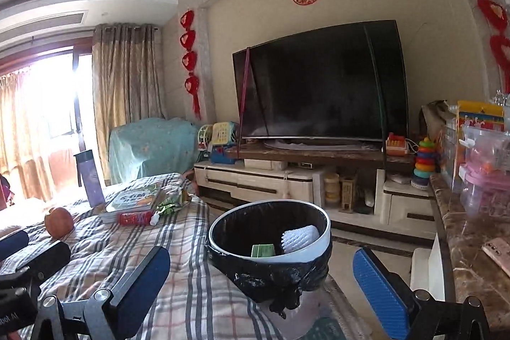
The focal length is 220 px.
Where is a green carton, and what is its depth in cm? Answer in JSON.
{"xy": [263, 250], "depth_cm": 30.5}
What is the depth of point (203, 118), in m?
2.069
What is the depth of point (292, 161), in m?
1.268
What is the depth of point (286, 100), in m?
1.367
